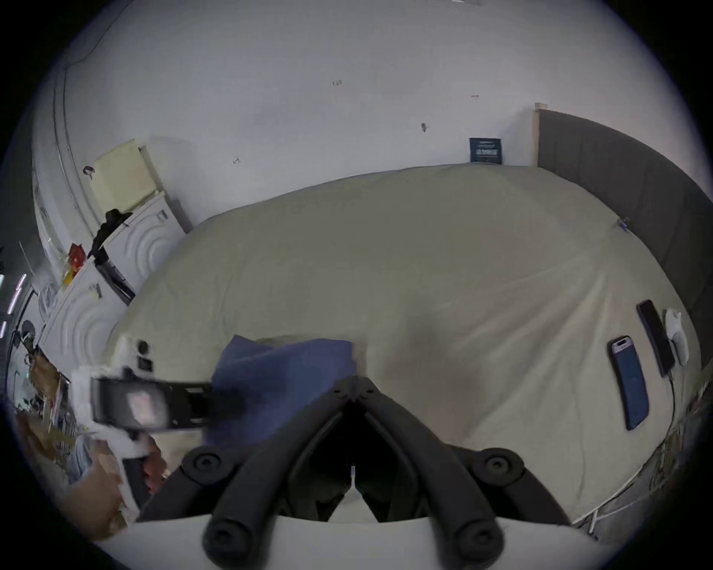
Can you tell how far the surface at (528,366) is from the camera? 19.6 centimetres
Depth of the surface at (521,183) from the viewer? 53.3 centimetres
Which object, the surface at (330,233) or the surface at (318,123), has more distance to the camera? the surface at (318,123)
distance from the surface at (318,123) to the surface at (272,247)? 69.5 centimetres
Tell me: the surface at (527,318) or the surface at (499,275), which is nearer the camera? the surface at (527,318)
